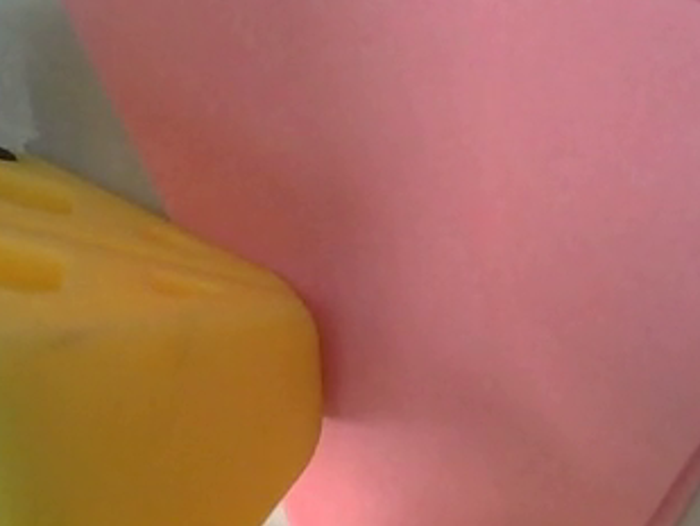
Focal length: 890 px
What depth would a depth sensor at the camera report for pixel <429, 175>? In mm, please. 72 mm.
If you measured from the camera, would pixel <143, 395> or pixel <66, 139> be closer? Pixel <143, 395>.
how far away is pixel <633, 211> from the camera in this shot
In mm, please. 62 mm.
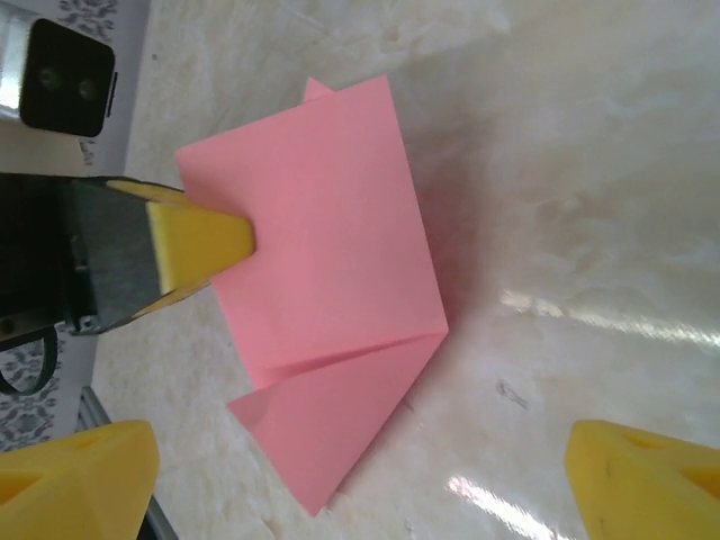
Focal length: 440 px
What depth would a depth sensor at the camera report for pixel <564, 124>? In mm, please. 157 mm.
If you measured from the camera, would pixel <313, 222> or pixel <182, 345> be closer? Pixel <313, 222>.
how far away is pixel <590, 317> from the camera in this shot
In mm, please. 144 mm.
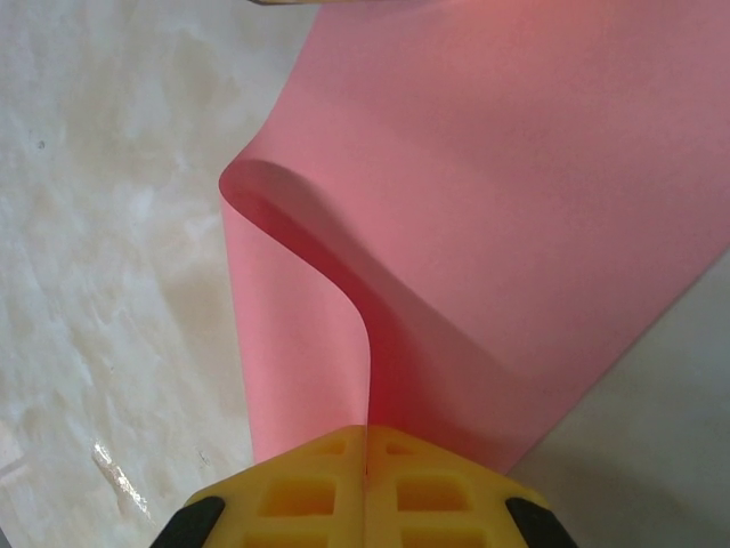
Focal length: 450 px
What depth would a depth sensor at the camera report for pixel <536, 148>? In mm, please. 81 mm.
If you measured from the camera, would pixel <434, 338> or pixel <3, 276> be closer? Pixel <434, 338>.
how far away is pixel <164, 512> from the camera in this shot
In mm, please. 142 mm.
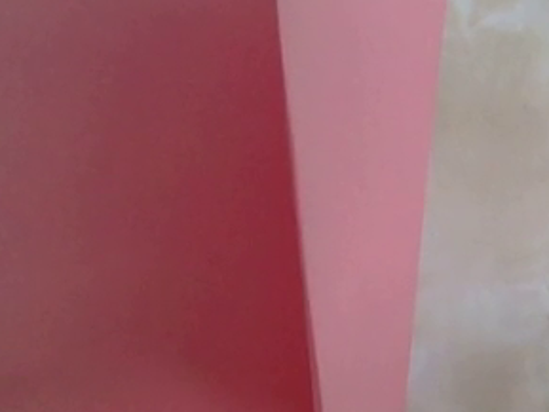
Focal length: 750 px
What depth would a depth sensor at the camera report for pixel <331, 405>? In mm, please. 144 mm.
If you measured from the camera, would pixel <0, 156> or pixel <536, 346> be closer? Pixel <0, 156>.
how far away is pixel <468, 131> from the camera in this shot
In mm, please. 164 mm.
